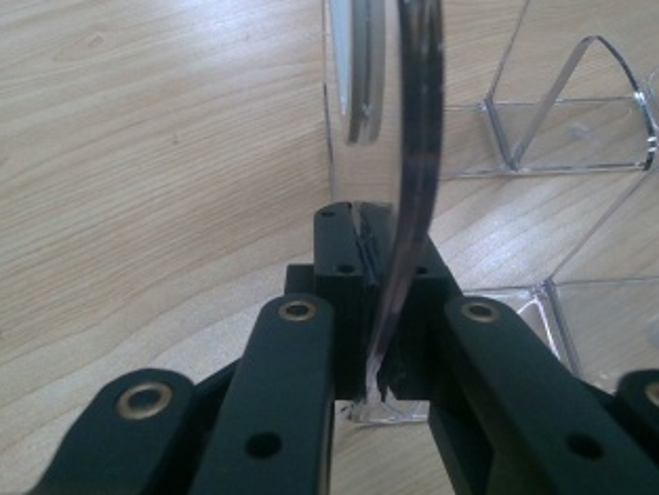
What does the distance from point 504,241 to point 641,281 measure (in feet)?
0.180

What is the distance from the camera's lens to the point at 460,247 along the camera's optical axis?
0.615ft

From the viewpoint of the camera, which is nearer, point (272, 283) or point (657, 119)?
point (272, 283)

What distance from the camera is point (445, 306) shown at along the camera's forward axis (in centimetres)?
7.9

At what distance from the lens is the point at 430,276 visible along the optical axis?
87 millimetres

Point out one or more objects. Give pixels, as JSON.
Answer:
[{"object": "thin transparent wall", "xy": [407, 186]}]

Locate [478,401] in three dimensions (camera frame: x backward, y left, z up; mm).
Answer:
(-64, -21, -22)

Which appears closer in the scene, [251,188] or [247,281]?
[247,281]

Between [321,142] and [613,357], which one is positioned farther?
[321,142]

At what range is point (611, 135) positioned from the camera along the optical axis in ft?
0.708

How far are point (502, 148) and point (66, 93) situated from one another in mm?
217

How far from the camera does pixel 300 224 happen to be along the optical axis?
0.193 meters

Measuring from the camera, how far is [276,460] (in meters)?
0.049

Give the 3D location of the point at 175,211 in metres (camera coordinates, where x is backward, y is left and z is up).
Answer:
(-0.197, 0.066, 0.015)

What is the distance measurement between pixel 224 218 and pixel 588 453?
0.544 ft

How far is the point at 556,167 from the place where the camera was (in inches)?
8.14

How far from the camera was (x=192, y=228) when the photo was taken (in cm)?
19.2

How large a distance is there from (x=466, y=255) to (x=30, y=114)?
217mm
